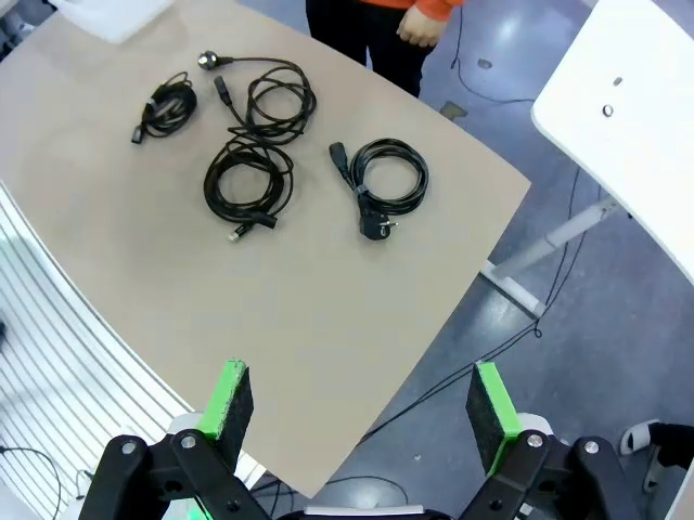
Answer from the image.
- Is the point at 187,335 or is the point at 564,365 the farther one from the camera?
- the point at 564,365
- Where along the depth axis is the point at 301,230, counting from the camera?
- 55.5 centimeters
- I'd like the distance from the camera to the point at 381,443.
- 134.5 centimeters
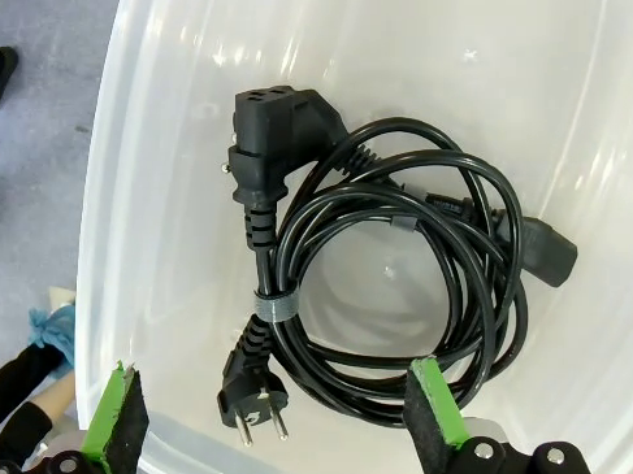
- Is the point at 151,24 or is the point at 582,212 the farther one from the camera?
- the point at 582,212
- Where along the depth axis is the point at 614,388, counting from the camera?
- 24.1 centimeters
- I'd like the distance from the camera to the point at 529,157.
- 21.0 centimeters
